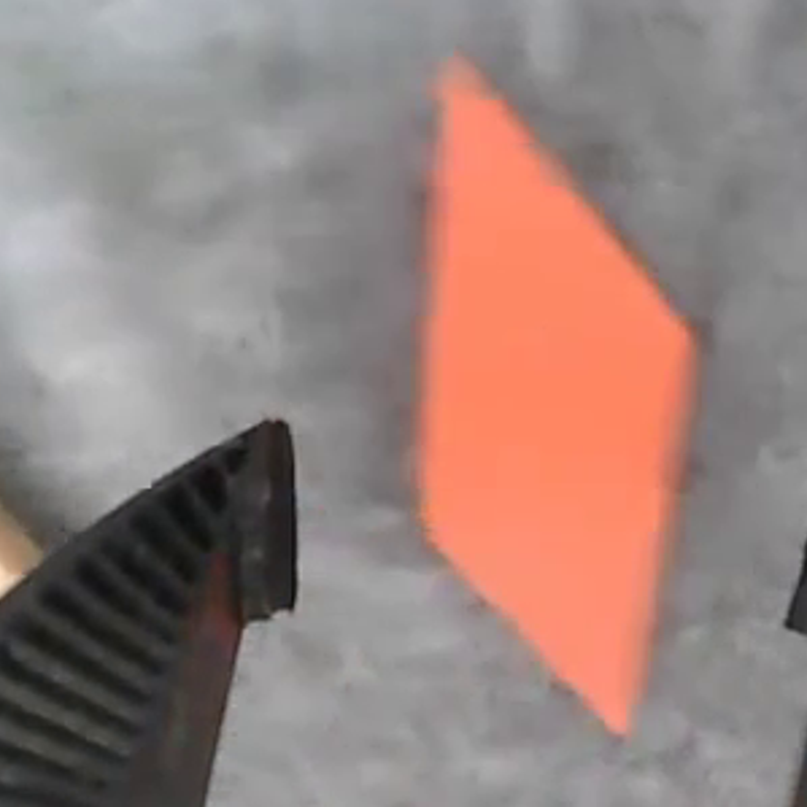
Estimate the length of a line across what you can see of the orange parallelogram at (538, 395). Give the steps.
Actual span ≈ 3.1 cm
Opposite edges: (416, 388), (693, 406)
Span in pixels = √((693 − 416)² + (406 − 388)²) = 278 px
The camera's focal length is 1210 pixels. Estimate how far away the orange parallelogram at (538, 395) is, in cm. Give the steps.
Distance from the camera = focal length × actual span ÷ span in pixels = 1210 × 3.1 ÷ 278 = 13.5 cm
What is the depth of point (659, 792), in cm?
15.1
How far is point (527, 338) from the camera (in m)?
0.134
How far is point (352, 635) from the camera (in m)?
0.144
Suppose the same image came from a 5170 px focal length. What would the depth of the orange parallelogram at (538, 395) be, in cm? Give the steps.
Distance from the camera = focal length × actual span ÷ span in pixels = 5170 × 3.1 ÷ 278 = 57.7 cm
